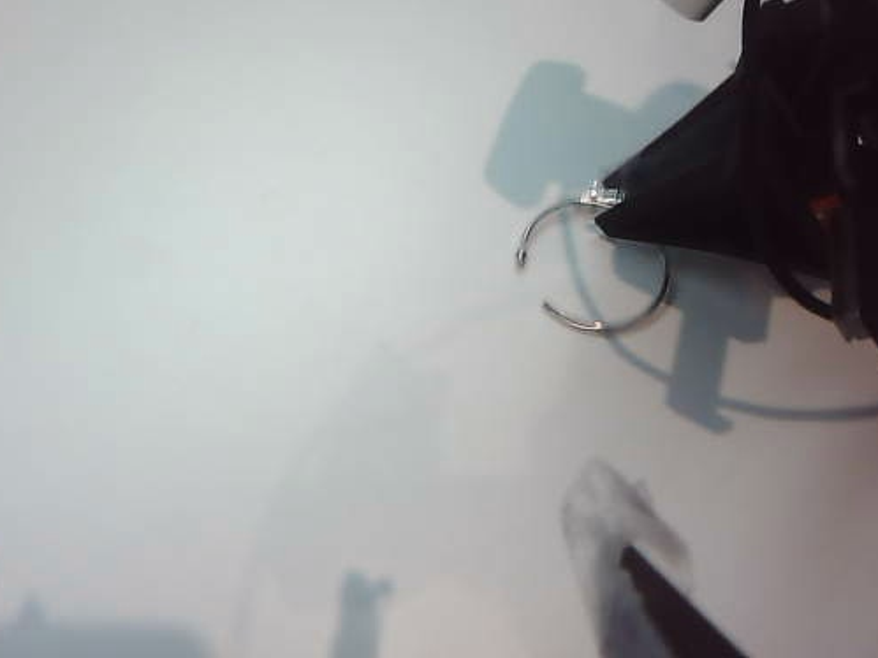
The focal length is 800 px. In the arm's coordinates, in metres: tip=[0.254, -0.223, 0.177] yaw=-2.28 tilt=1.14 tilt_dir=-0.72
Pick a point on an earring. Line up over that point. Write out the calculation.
Earring: pixel (588, 328)
Going straight down, the gripper lands: below the picture
Error right in the picture ≈ 0.093 m
Error up in the picture ≈ 0.117 m
Picture right, in the arm's axes = (cos(yaw), sin(yaw)) = (cos(-2.28), sin(-2.28)) = (-0.651, -0.759)
Picture up, in the arm's axes = (-sin(yaw), cos(yaw)) = (0.759, -0.651)
Move = error right × picture right + error up × picture up = 0.093 × (-0.651, -0.759) + 0.117 × (0.759, -0.651) = (0.028, -0.147) m
Goal = tip + move = (0.254, -0.223) + (0.028, -0.147) = (0.282, -0.370) m
Distance to move = √(0.028² + (-0.147)²) = 0.150 m
Already lined up (within 0.02 m)? 0.150 ≥ 0.02, so no
